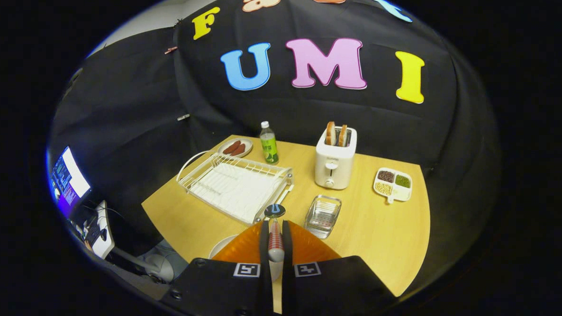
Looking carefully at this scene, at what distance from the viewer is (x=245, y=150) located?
78.0 cm

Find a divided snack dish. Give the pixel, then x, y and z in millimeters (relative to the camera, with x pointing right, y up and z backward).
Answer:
[392,184], at (398, -106, -441)

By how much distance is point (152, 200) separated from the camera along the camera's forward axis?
0.526m

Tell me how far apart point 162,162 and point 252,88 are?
2.963ft

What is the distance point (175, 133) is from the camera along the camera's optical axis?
3.219ft

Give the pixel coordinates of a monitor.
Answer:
(67, 183)

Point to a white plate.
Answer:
(219, 247)

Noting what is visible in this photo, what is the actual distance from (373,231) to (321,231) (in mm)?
160

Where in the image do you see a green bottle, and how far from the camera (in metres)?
(269, 144), 0.605 metres

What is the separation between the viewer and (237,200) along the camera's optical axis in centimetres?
50.1

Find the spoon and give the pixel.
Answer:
[276,242]

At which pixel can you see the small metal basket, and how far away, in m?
(322, 215), 0.394 m

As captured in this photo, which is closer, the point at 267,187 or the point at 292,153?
the point at 267,187

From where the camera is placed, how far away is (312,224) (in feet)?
1.207

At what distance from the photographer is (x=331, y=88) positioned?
1.992 feet

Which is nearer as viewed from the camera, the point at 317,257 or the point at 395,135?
the point at 317,257

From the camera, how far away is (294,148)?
769 millimetres

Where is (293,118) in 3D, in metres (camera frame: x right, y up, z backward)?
(0.066, 0.238, -0.783)

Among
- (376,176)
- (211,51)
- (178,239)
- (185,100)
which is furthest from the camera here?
(185,100)

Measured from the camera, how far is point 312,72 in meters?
0.591

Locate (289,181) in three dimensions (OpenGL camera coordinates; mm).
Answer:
(30, -96, -544)

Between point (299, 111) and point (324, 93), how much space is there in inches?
6.64

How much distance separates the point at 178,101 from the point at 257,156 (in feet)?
2.814
